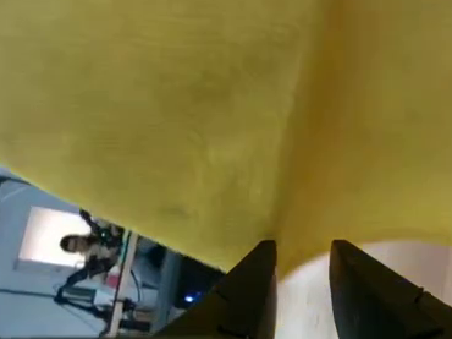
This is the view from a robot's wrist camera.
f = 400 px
The yellow towel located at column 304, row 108: still ahead of the fingertips after they advance 2 centimeters in the direction they face? yes
In the wrist image, what vertical offset does the yellow towel have from the end effector's pointing axis? 3.8 centimeters up in the tool frame.
